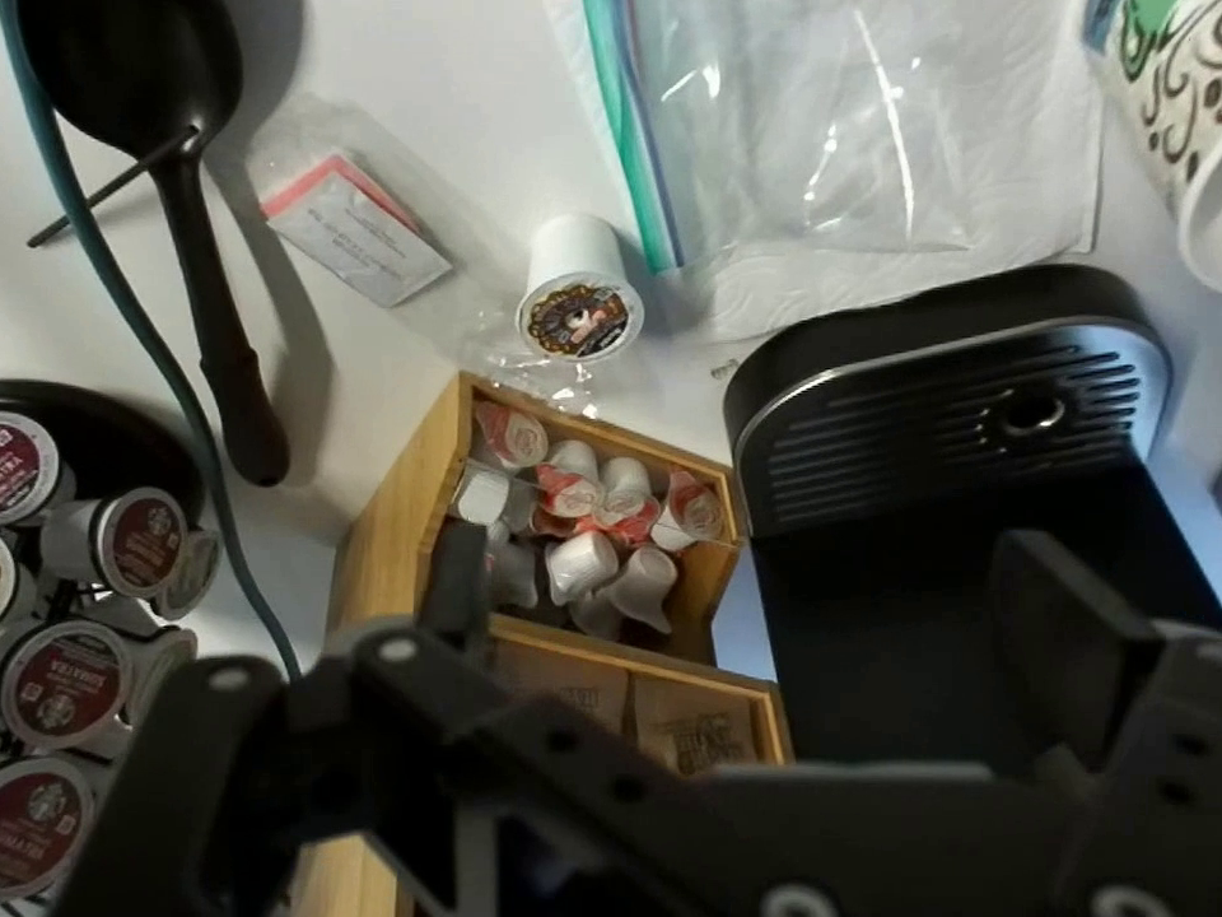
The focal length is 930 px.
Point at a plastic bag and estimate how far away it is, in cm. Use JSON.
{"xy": [773, 97], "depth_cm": 34.1}
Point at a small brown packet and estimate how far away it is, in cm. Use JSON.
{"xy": [693, 721], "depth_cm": 39.9}
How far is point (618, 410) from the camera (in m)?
0.476
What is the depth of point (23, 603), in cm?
39.1
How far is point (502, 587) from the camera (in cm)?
48.1
